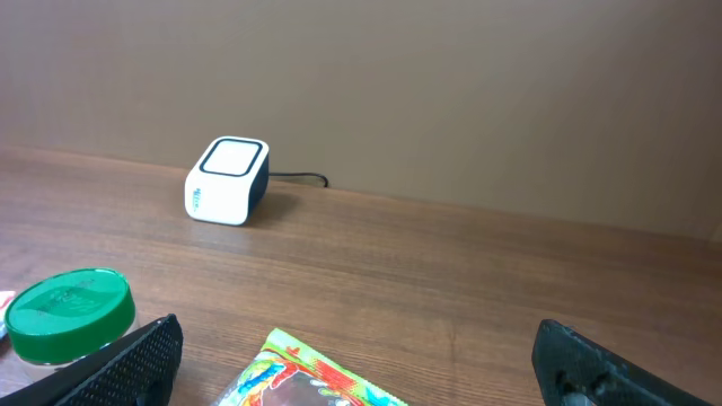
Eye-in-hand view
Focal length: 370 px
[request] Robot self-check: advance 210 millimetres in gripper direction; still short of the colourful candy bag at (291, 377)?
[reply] no
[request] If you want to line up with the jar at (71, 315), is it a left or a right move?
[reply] left
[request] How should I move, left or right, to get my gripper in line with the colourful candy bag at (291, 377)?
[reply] left
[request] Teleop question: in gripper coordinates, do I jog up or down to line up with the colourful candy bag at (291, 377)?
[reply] down
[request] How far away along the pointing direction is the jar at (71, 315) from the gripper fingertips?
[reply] 10.0 centimetres
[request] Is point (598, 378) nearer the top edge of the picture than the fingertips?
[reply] no
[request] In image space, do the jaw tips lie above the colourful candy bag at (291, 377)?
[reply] yes
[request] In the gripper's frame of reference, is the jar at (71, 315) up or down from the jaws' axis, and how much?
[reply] down: 8.4 centimetres
